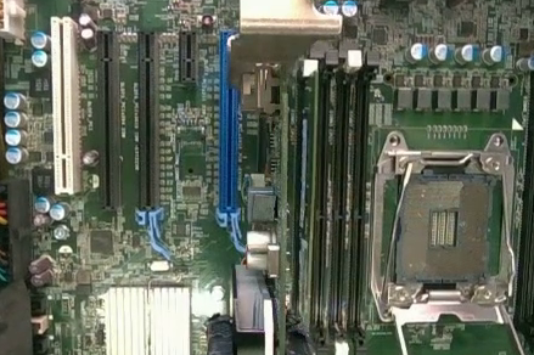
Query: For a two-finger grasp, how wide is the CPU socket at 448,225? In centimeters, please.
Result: Roughly 7.6 cm.
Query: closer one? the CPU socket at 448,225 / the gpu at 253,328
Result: The gpu.
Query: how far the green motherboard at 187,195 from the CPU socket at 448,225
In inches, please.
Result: Roughly 5.5 in.
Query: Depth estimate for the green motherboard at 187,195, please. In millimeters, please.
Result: Roughly 251 mm.
